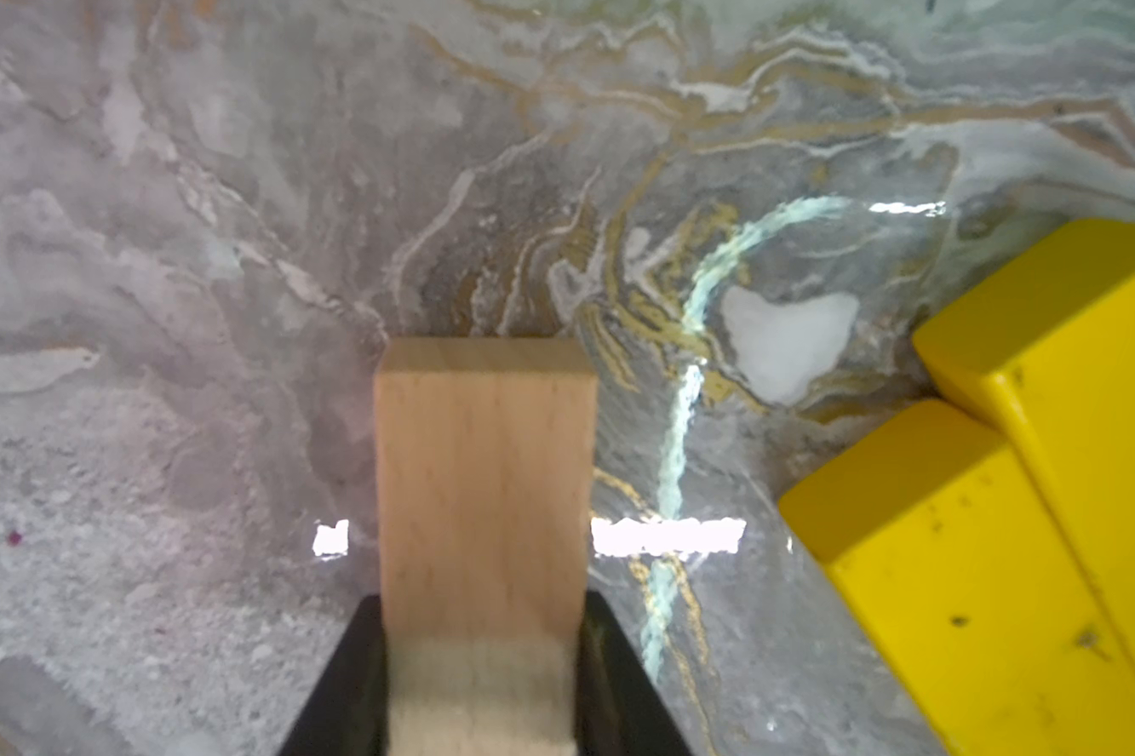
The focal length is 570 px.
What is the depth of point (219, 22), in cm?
7.6
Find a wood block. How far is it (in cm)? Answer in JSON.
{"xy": [486, 408], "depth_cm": 7.4}
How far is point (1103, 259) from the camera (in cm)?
7.7
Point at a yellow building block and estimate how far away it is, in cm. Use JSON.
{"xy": [924, 522], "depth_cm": 8.1}
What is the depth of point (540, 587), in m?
0.080
